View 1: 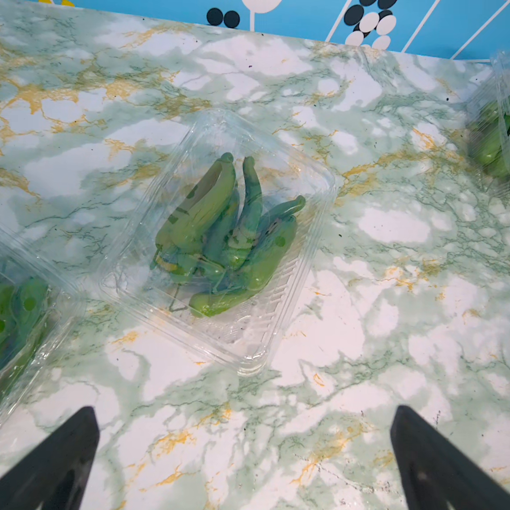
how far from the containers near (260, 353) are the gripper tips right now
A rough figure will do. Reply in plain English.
My estimate: 18 centimetres.

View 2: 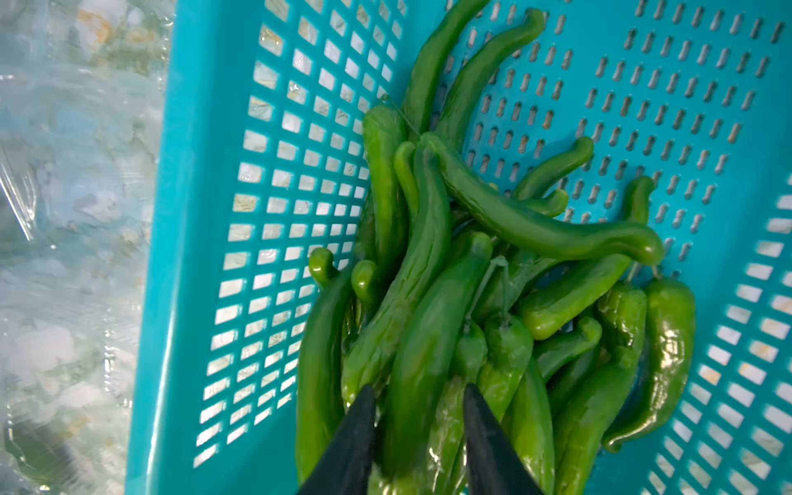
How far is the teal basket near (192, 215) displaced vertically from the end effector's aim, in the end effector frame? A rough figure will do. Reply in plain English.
6 centimetres up.

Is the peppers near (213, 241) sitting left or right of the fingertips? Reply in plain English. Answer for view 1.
The peppers near (213, 241)? left.

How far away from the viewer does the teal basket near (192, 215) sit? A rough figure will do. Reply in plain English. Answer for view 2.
9 centimetres from the camera.

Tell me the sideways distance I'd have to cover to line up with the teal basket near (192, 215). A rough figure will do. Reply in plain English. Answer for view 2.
About 7 centimetres left, I think.

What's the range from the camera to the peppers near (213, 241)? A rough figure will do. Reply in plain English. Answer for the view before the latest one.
Around 25 centimetres.

